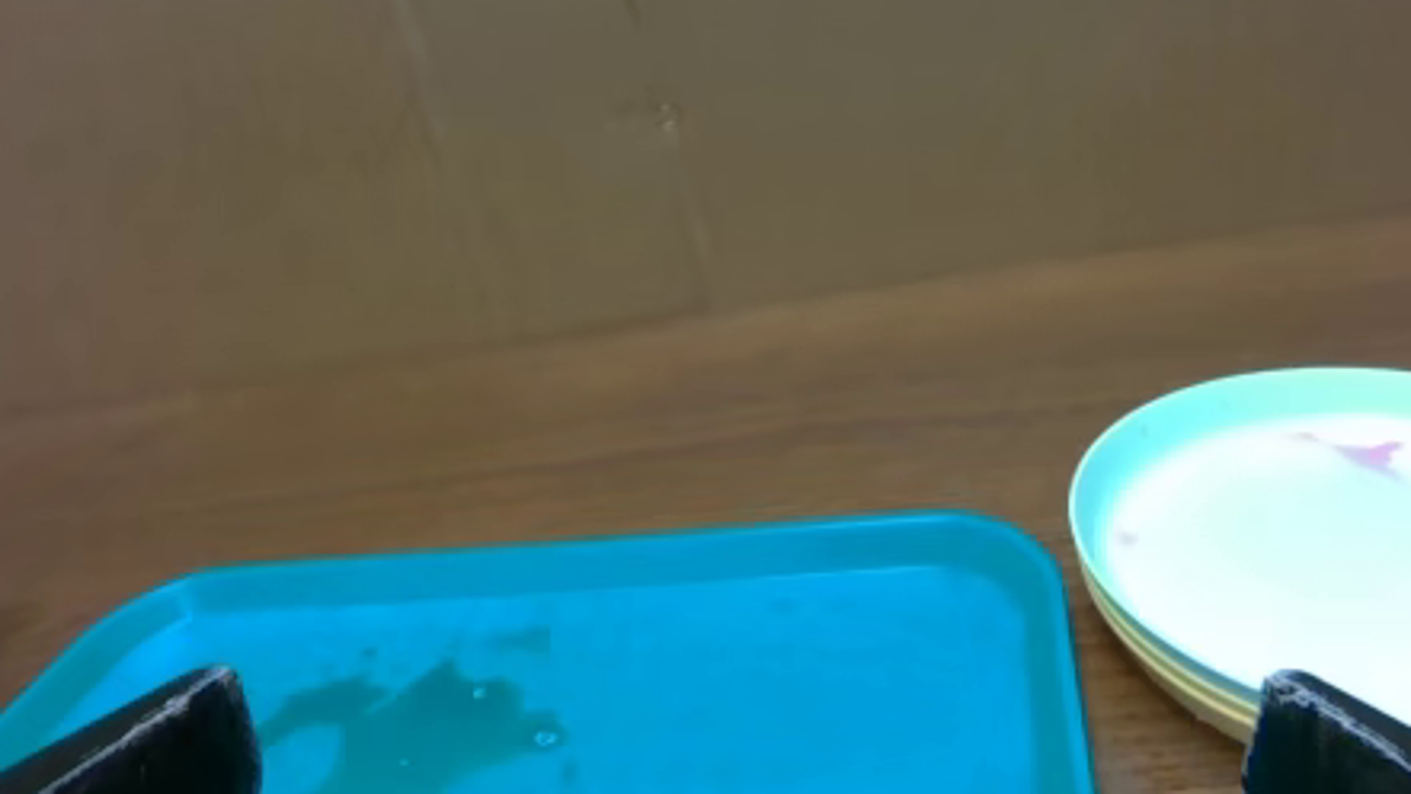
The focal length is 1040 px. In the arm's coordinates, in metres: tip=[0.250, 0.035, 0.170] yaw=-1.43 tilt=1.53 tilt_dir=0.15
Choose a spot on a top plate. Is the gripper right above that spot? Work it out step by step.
Top plate: pixel (1390, 529)
Spot straight below the gripper: below the image
Offset right in the image ≈ 0.177 m
Offset up in the image ≈ 0.211 m
Image right, in the arm's axes = (cos(yaw), sin(yaw)) = (cos(-1.43), sin(-1.43)) = (0.140, -0.990)
Image up, in the arm's axes = (-sin(yaw), cos(yaw)) = (0.990, 0.140)
Move = offset right · image right + offset up · image up = 0.177 · (0.140, -0.990) + 0.211 · (0.990, 0.140) = (0.234, -0.146) m
New position = tip + move = (0.250, 0.035) + (0.234, -0.146) = (0.484, -0.111) m
Distance to move = √(0.234² + (-0.146)²) = 0.276 m
Lined up (within 0.02 m)? 0.276 ≥ 0.02, so no
